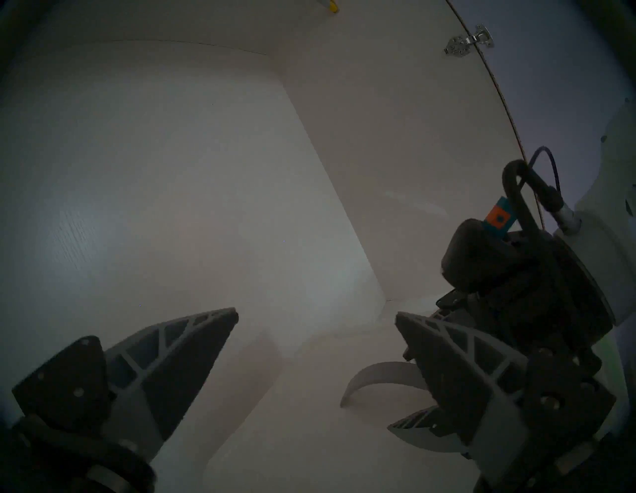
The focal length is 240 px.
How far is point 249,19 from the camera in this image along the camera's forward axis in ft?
1.700

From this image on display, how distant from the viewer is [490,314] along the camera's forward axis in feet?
0.436

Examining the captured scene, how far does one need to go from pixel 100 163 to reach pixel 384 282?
0.843 metres

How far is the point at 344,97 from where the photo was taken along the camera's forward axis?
662mm

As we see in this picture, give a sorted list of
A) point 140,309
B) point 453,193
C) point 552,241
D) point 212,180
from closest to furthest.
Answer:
point 552,241 < point 140,309 < point 212,180 < point 453,193

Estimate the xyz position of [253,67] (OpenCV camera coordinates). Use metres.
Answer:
(-0.187, -0.523, 0.649)

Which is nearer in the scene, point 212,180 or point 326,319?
point 212,180

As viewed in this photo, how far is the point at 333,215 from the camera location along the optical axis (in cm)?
76.7

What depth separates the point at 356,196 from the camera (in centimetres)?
77.9

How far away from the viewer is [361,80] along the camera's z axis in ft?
2.028

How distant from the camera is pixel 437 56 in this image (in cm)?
50.1

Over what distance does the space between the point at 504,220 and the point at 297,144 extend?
0.682m

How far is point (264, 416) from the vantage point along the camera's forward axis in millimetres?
293

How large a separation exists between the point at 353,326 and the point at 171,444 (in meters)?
0.526

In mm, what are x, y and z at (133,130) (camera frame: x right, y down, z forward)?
(-325, -204, 373)

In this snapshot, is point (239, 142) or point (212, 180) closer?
point (212, 180)

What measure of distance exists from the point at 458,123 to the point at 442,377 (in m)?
0.659

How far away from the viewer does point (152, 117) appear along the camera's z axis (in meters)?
0.405

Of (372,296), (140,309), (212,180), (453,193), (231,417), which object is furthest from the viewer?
(372,296)

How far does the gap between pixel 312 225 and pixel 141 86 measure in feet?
1.649

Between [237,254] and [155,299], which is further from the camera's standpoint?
[237,254]

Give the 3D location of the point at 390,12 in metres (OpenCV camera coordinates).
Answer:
(0.186, -0.584, 0.498)

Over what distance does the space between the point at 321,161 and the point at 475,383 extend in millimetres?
794
